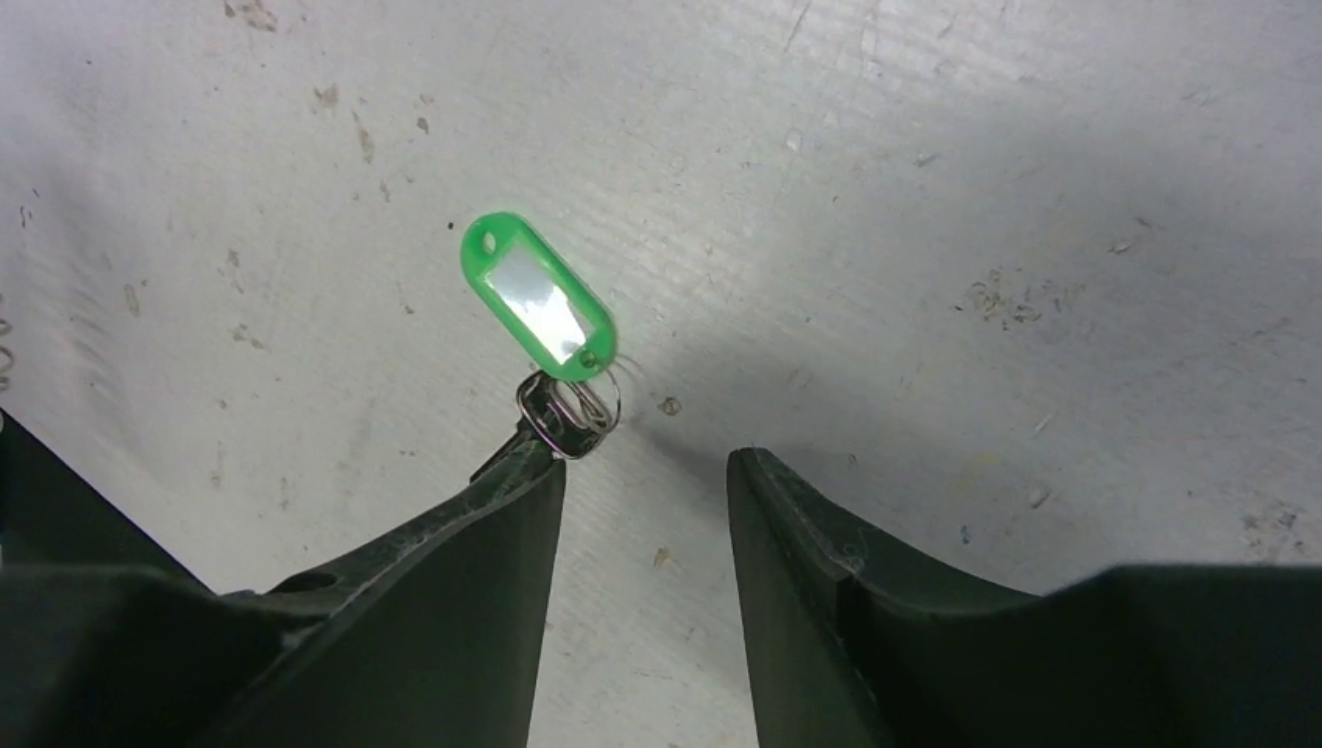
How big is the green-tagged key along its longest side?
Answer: 4.9 centimeters
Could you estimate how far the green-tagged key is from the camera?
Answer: 16.7 centimeters
